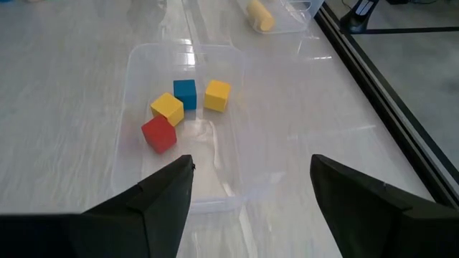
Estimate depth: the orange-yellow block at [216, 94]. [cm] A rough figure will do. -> 32
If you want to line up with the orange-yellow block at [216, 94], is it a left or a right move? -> left
